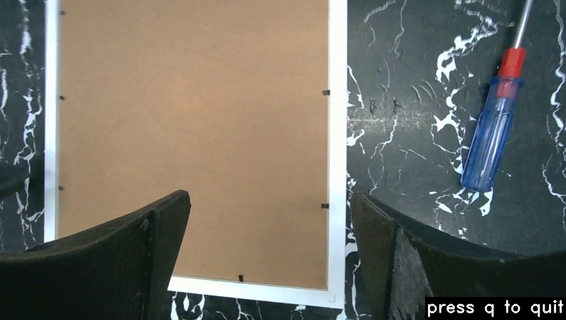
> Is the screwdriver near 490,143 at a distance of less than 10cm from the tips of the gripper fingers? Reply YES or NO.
NO
